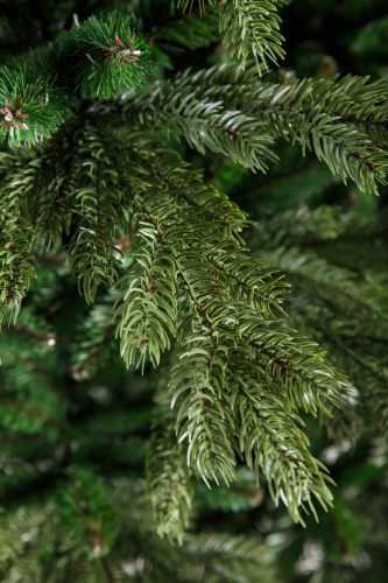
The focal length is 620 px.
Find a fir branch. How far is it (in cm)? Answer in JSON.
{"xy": [94, 219], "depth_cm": 43.9}
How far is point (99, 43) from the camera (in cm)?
44.2
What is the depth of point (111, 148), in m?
0.490
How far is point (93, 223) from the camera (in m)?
0.440
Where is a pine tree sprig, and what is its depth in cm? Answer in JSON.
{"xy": [104, 56], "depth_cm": 44.9}
